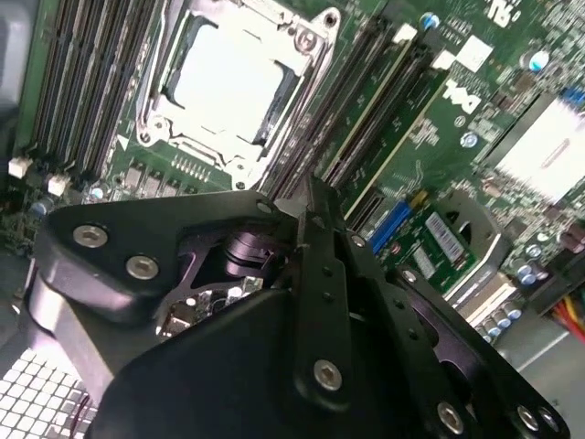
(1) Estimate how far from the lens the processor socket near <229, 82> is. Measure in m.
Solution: 0.171 m
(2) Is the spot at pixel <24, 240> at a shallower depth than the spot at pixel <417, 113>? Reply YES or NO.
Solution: NO
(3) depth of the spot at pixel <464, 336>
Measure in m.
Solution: 0.104 m
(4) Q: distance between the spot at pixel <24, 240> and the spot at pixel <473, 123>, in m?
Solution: 0.272 m
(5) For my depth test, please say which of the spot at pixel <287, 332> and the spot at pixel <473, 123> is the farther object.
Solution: the spot at pixel <473, 123>
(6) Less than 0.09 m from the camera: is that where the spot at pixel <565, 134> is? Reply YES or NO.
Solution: NO
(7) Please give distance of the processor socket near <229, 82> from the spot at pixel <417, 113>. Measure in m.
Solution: 0.087 m
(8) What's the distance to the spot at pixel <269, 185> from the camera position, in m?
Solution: 0.203 m
